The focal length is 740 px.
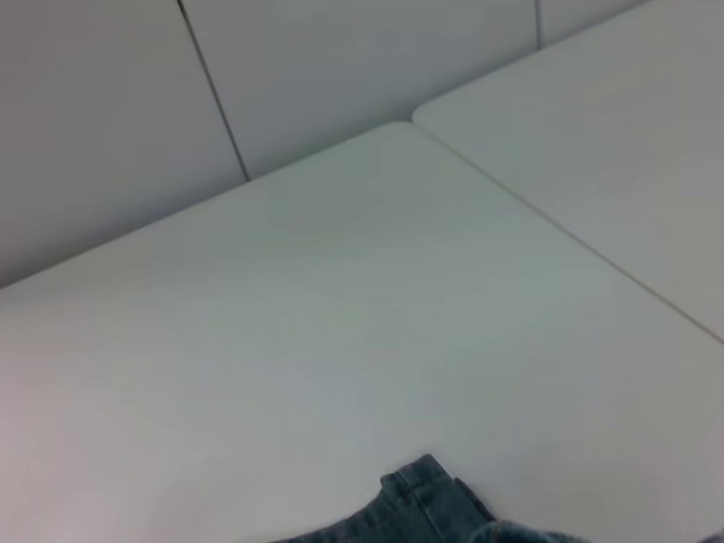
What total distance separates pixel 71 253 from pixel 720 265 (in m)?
0.62

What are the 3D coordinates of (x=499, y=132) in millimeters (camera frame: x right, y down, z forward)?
(143, -145, 771)

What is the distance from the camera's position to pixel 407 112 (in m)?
0.87

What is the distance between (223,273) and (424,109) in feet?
1.04

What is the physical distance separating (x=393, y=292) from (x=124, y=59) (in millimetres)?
338

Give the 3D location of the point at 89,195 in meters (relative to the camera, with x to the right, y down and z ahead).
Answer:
(-0.278, -0.077, 0.764)

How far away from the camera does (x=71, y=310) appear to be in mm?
701

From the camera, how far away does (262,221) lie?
0.75 m

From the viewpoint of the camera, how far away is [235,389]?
0.57 m

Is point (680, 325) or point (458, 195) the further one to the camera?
point (458, 195)

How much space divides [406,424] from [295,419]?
0.08 meters

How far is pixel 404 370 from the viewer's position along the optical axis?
0.55m

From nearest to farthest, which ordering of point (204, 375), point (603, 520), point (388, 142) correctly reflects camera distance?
point (603, 520) < point (204, 375) < point (388, 142)

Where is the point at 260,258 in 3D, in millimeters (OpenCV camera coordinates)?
(-96, -13, 699)

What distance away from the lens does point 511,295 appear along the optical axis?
579 mm

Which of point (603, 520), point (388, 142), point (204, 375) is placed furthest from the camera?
point (388, 142)

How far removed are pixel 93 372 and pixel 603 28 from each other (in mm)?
690

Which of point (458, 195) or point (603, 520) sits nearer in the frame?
point (603, 520)

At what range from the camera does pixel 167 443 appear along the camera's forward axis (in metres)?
0.55

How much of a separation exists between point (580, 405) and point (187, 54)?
1.621 ft

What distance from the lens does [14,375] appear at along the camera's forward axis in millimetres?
647

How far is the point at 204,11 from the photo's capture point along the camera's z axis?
70.8cm

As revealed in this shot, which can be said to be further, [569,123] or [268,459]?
[569,123]
